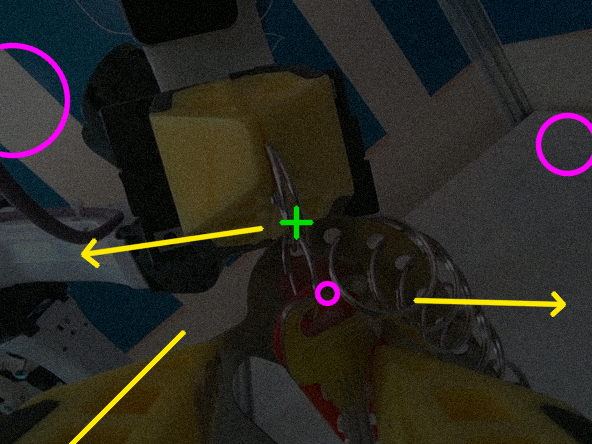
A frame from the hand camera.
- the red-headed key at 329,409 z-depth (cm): 9.4
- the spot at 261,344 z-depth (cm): 10.4
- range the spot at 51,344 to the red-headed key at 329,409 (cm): 40.2
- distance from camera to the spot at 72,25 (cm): 60.8
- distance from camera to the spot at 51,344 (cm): 38.8
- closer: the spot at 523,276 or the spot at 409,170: spot at 523,276
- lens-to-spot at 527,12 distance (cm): 59.4
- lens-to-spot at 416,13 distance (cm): 68.5
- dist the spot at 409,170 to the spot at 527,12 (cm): 31.4
